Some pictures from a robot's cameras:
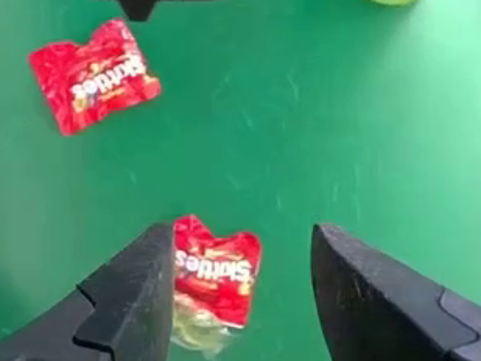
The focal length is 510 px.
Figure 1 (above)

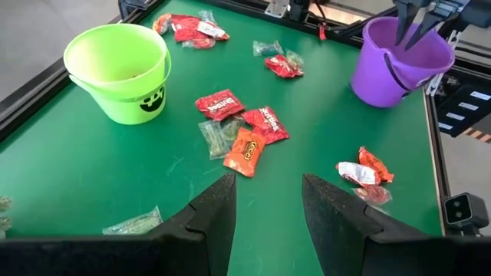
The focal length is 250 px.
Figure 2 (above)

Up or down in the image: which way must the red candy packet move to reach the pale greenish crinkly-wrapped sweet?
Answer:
Down.
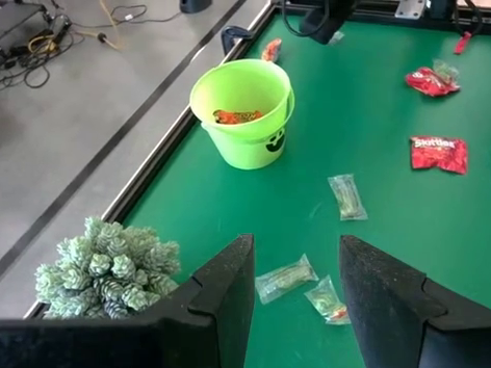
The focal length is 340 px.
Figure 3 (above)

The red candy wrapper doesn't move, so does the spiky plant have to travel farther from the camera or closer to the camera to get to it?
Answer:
Farther.
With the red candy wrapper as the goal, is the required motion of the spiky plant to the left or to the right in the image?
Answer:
Right.
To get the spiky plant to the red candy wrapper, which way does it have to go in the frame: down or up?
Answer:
Up.
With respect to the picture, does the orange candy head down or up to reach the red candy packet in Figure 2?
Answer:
Up.
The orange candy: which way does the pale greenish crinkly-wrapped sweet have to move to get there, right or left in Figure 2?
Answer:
Right.
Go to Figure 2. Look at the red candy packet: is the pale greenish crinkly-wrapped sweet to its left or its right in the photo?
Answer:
Left.
